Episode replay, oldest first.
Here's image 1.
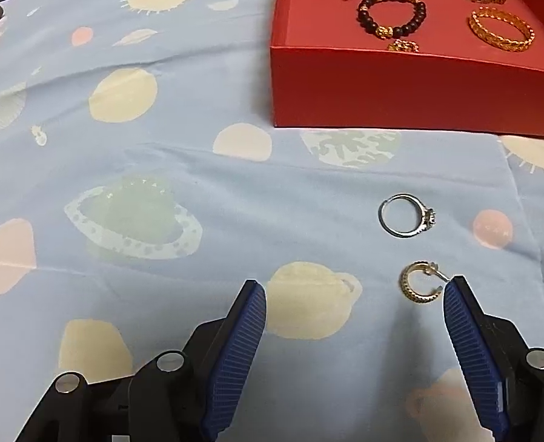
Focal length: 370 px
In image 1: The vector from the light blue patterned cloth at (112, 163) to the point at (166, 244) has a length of 2.3 inches.
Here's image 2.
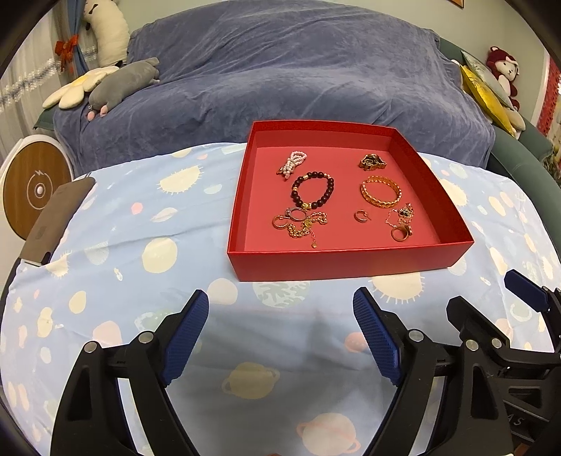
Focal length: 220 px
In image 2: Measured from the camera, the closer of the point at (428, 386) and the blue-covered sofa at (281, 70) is the point at (428, 386).
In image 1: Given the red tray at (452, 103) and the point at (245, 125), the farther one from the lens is the point at (245, 125).
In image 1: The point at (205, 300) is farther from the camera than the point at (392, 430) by 1.1 inches.
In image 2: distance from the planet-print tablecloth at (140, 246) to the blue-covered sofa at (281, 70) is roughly 35.1 inches
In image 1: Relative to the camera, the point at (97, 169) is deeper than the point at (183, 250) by 0.9 inches.
